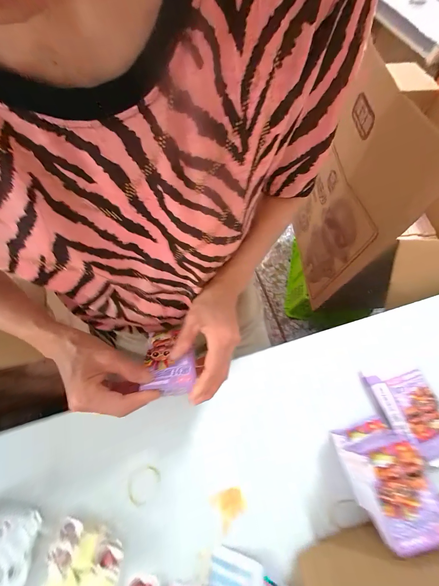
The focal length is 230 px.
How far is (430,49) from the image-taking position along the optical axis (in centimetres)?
85.4

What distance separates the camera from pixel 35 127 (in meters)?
0.15

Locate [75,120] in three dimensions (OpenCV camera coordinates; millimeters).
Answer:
(-94, -113, 154)

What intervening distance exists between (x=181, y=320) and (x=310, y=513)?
0.32m

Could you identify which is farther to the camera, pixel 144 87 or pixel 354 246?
pixel 354 246

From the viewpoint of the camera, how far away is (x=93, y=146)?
0.17m

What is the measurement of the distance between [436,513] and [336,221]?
629mm

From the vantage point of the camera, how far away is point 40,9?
11.7 centimetres

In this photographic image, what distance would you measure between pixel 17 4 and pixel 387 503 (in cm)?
47.4

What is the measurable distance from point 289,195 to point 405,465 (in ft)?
1.13

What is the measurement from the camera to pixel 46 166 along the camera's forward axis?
0.561ft

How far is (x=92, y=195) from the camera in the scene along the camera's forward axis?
0.19 metres

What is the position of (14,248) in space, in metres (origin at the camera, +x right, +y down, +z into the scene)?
(-0.180, -0.039, 0.206)

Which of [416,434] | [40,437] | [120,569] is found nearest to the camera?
[120,569]

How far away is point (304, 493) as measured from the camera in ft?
1.11

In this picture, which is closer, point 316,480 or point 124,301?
point 124,301

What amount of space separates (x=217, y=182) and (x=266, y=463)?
41.5 centimetres

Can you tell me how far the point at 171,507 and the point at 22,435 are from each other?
48.1 centimetres

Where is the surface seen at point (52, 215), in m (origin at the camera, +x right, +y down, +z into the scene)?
(-0.135, -0.063, 0.190)

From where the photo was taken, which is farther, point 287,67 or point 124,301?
point 124,301

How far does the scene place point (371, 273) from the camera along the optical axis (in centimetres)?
57.8

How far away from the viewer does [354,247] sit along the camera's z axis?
628 mm

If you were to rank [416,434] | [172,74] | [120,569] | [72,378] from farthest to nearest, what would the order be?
[416,434], [120,569], [72,378], [172,74]
